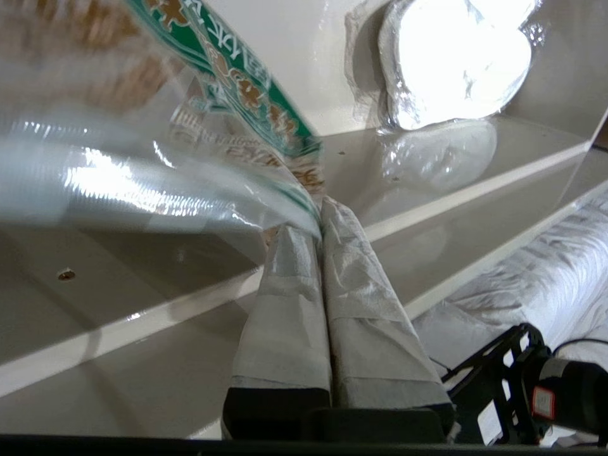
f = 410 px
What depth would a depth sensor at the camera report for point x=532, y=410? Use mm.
466 mm.
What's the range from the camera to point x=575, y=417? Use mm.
437 mm.
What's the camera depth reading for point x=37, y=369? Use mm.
141 mm.
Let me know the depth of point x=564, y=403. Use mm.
445 mm.
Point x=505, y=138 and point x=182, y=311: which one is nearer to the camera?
Point x=182, y=311.
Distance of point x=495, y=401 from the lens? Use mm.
474 mm.
